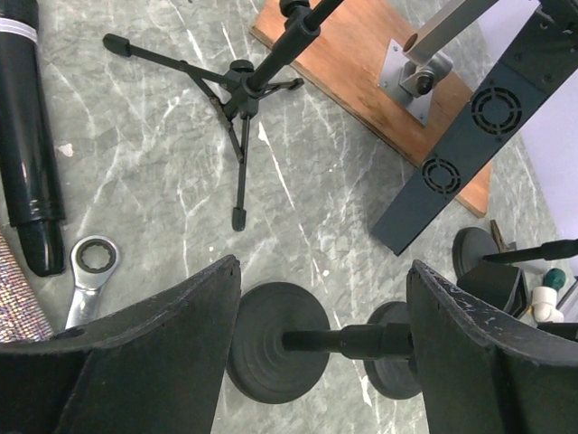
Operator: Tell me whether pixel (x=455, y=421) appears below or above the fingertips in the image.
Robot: below
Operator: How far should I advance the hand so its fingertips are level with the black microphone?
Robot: about 18.7cm
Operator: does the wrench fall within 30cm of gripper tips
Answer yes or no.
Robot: yes
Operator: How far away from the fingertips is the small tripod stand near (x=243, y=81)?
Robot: about 23.6cm
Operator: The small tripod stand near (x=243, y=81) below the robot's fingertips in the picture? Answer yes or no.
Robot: no
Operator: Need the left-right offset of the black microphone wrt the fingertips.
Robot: left 22.5cm
